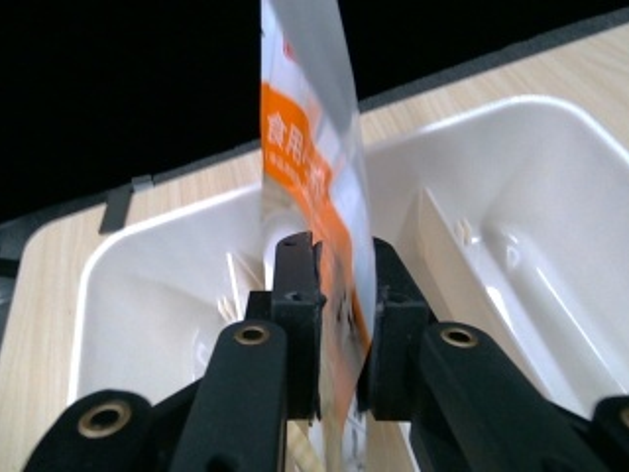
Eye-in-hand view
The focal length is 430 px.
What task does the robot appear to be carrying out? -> Picking up or placing a package
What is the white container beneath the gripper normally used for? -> Holding and sorting items
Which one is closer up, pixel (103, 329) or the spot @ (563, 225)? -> pixel (103, 329)
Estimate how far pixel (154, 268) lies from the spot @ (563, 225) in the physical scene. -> 21 cm
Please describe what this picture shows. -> A black two-fingered gripper holds an orange and white plastic package above a white divided container on a light wood-grain surface.
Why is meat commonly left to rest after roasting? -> Resting allows the juices to redistribute, so the meat stays moist when it is carved.
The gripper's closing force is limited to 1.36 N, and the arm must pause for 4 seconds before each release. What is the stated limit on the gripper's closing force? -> 1.36 N
